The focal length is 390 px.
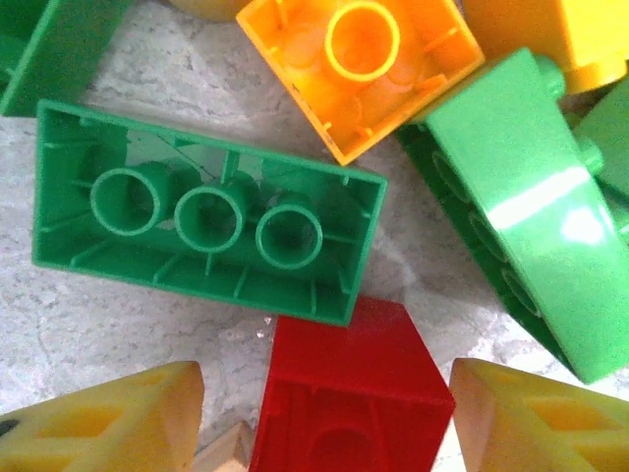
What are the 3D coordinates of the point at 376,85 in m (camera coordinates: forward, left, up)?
(0.087, -0.013, 0.034)

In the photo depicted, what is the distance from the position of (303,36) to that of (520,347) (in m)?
0.100

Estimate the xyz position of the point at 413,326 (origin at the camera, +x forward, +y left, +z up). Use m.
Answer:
(0.088, -0.022, -0.021)

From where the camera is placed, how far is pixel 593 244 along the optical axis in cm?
6.8

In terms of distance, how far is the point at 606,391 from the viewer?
114 millimetres

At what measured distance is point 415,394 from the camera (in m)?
0.063

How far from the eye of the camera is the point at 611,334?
0.240ft

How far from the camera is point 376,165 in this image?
95mm

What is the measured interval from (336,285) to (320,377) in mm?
37

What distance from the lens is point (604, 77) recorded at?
6.4cm

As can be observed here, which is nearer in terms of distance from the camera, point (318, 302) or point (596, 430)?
point (596, 430)

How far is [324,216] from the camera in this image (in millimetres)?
96

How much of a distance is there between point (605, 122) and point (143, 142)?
0.330ft

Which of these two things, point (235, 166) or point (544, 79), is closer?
point (544, 79)

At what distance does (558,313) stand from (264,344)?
0.071 meters

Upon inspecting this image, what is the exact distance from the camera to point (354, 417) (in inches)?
2.64

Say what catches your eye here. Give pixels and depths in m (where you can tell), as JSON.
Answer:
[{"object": "red brick", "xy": [349, 388], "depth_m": 0.062}, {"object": "upside-down green brick", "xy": [206, 211], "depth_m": 0.091}, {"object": "orange brick", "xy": [359, 69]}]
